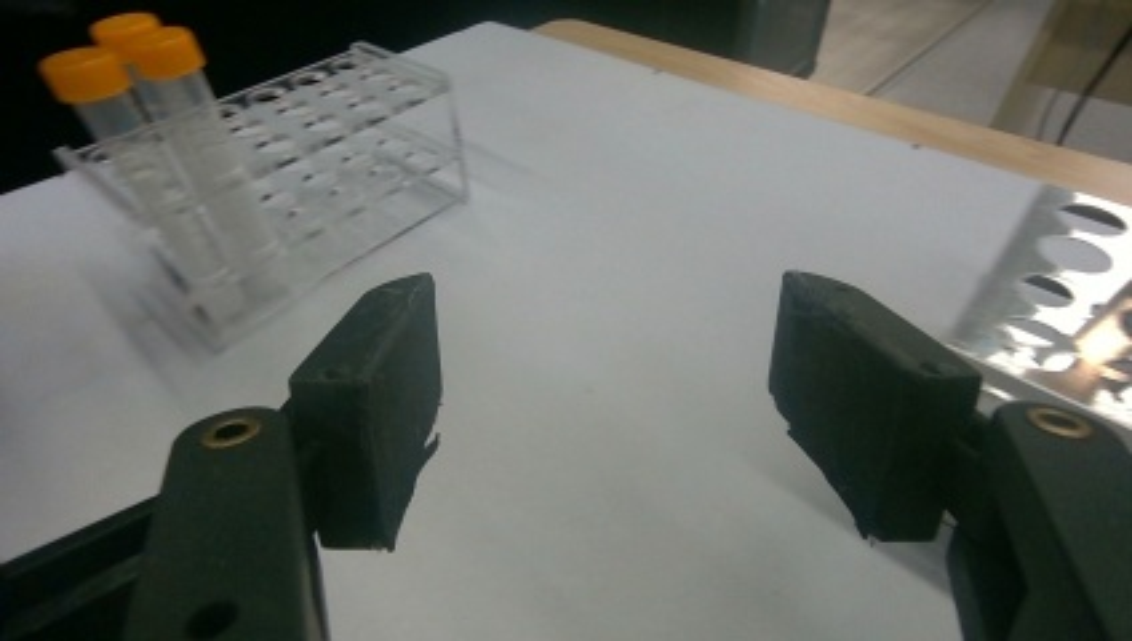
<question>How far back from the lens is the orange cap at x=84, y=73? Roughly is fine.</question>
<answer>Depth: 0.19 metres.</answer>
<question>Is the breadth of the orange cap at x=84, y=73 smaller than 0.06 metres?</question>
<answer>Yes</answer>
